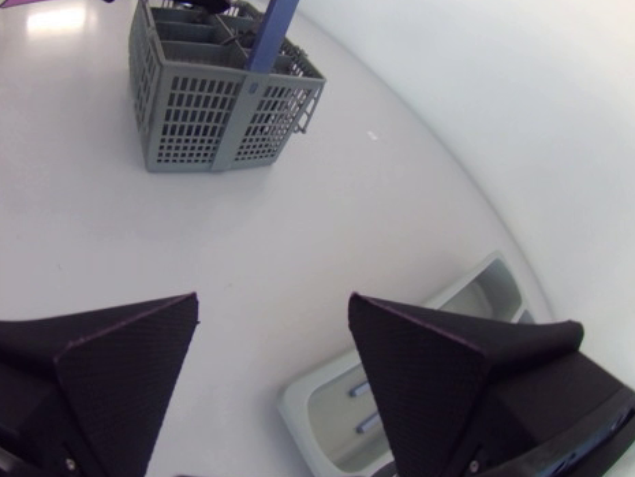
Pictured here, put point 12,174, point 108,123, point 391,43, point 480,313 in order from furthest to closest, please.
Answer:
point 391,43 → point 480,313 → point 108,123 → point 12,174

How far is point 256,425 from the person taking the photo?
0.187 meters

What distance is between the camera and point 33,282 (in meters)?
0.152

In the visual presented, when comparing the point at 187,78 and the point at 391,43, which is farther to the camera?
the point at 391,43

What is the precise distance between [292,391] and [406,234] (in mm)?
264

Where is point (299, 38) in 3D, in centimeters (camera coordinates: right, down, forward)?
(-3.0, -48.8, 65.0)

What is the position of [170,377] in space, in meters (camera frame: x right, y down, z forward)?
(-0.045, 0.045, 0.083)

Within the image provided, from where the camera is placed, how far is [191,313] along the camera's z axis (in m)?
0.105

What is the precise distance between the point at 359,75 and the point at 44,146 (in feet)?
2.180

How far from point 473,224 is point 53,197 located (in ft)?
1.966

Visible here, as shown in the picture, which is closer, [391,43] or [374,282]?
[374,282]

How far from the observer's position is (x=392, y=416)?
7.9 centimetres

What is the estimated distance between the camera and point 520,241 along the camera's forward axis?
59.8 centimetres

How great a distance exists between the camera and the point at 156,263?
21.5 cm

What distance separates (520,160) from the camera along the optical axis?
1.825ft

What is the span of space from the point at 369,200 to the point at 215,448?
0.322 metres

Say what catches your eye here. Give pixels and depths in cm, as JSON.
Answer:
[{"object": "organizer", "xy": [324, 413], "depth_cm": 21.4}, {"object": "basket", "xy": [216, 92], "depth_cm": 21.8}]

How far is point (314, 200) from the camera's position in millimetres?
340
